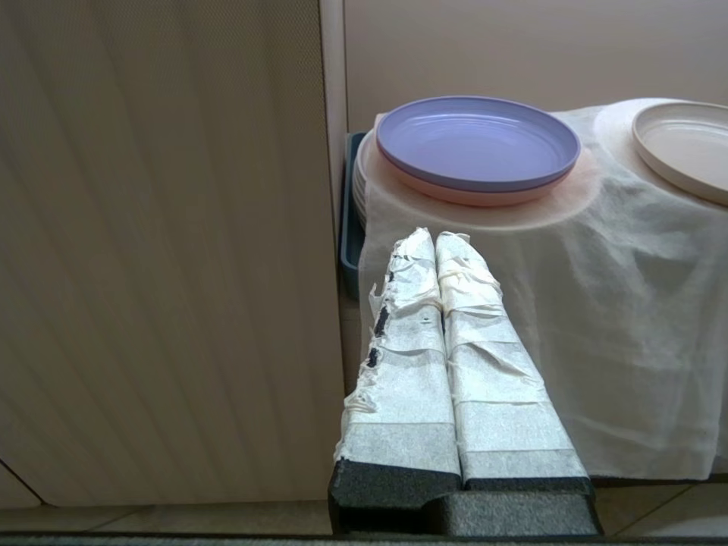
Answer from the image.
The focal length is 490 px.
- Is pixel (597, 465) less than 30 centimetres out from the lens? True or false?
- false
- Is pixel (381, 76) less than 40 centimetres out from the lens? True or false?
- false
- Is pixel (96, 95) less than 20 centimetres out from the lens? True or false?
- false
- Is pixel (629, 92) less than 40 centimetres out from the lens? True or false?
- false
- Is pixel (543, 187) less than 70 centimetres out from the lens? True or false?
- true
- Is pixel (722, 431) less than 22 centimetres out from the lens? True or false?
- false
